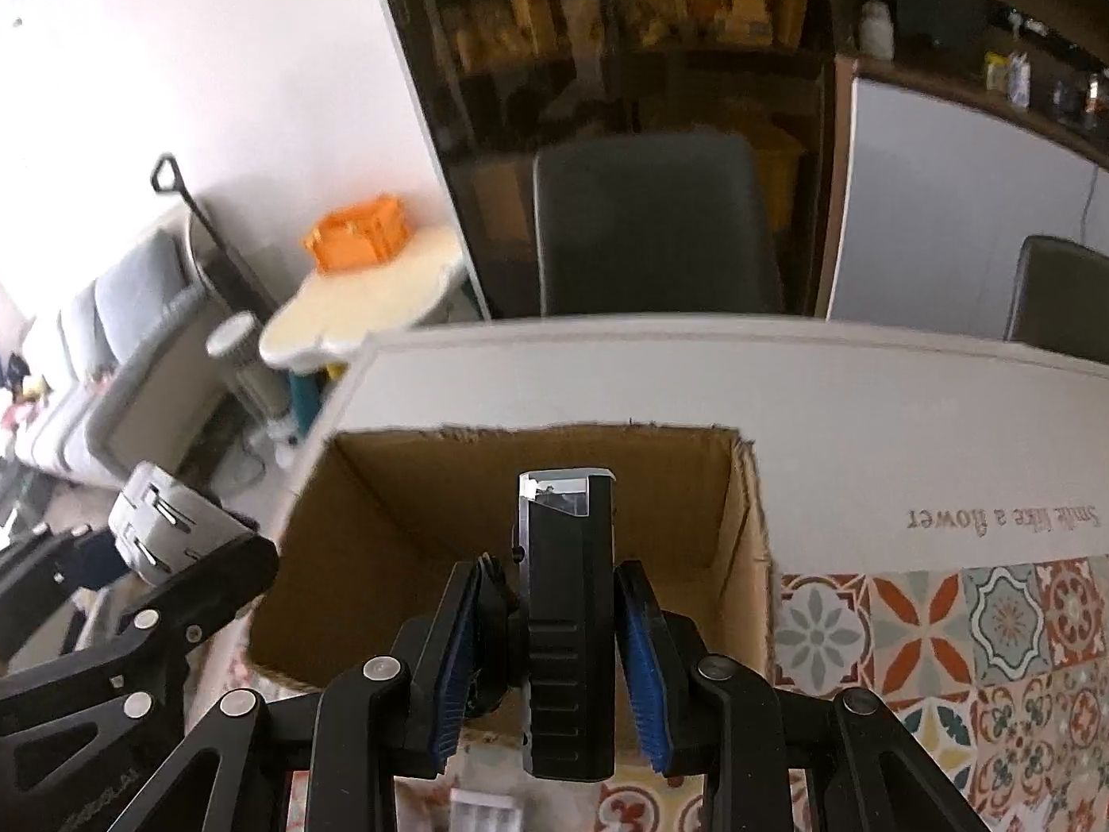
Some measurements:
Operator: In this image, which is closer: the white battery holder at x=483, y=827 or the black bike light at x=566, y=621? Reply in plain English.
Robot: From the camera's viewpoint, the closer of the white battery holder at x=483, y=827 and the black bike light at x=566, y=621 is the black bike light.
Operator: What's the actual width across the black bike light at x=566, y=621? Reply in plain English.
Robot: Edge to edge, the black bike light at x=566, y=621 spans 1.8 centimeters.
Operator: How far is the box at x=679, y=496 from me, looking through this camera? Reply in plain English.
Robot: In this image, the depth of the box at x=679, y=496 is roughly 25.6 centimeters.
